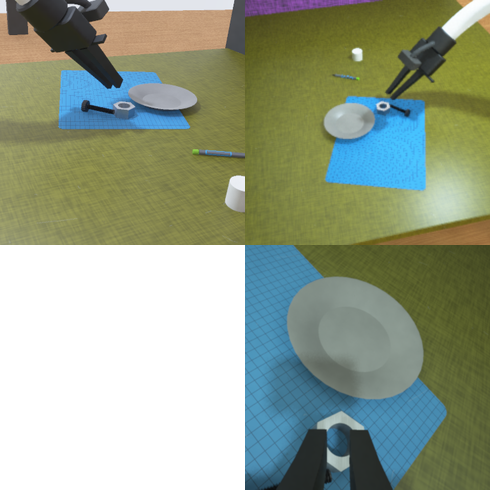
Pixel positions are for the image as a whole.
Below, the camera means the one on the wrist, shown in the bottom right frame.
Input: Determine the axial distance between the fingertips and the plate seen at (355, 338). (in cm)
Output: About 13 centimetres.
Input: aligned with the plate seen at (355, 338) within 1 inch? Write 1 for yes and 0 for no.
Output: 0
